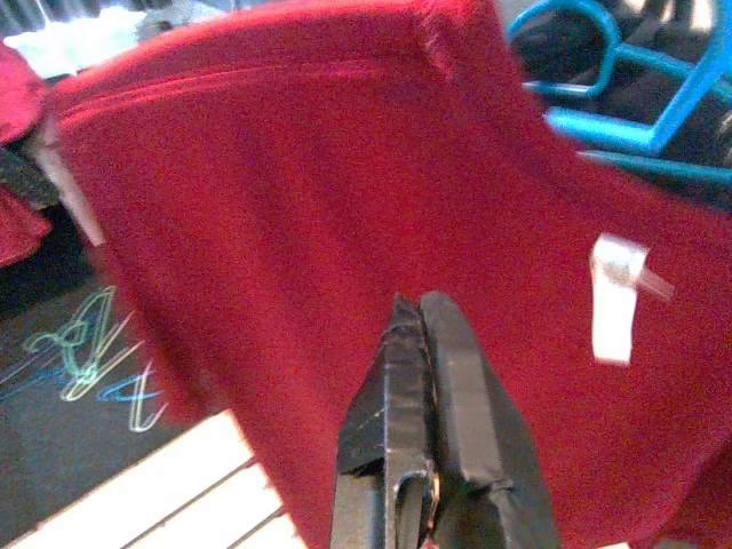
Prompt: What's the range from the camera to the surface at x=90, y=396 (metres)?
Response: About 1.024 metres.

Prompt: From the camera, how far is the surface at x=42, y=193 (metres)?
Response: About 1.024 metres.

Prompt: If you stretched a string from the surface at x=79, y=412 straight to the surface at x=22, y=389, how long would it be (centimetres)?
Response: About 16.3 centimetres.

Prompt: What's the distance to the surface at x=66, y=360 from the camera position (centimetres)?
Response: About 109.4 centimetres.

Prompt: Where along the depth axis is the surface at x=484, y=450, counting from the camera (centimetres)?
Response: About 6.1 centimetres.

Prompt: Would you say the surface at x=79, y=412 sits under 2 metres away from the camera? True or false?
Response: True.

